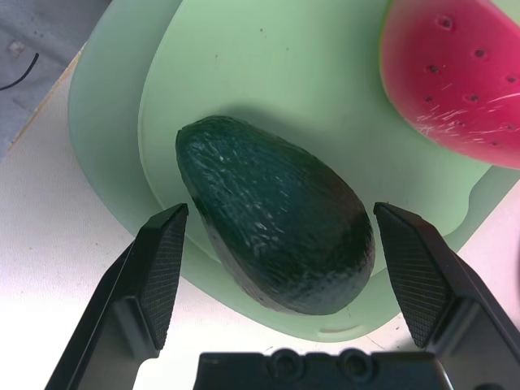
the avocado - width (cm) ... 5
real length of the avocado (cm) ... 8
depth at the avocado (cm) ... 10
